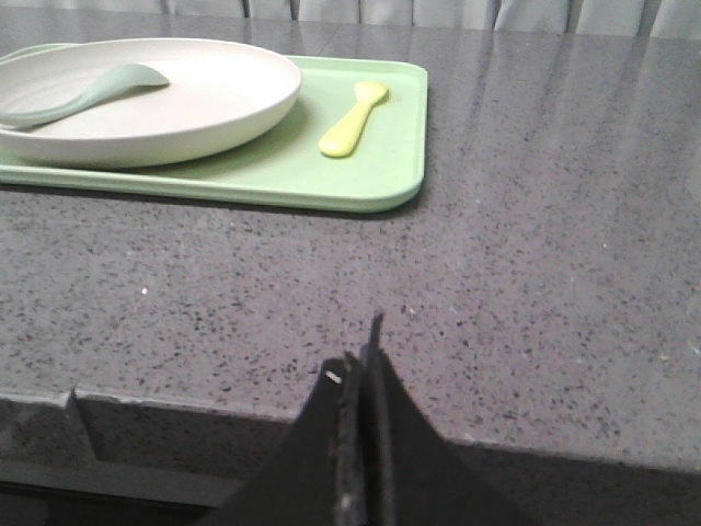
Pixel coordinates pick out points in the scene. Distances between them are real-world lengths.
Measured point to point, pixel (136,197) and pixel (331,220) are 11.2 centimetres apart.
Pixel (314,475) lies at roughly 7.2 centimetres from the camera.
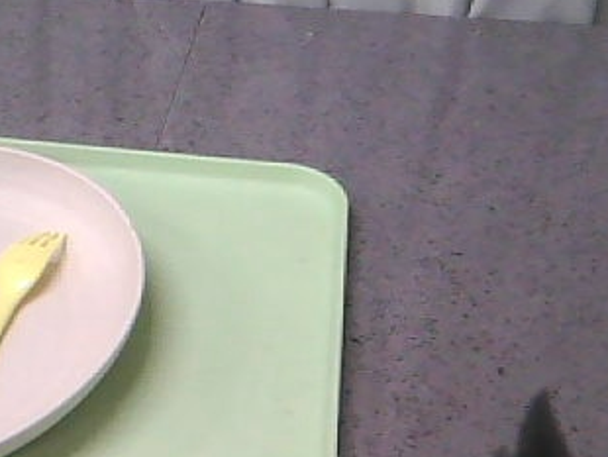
Measured point to point, pixel (112,32) and pixel (257,253) are 27.4 centimetres apart.
Pixel (150,40) lies at roughly 68.6 centimetres from the camera.
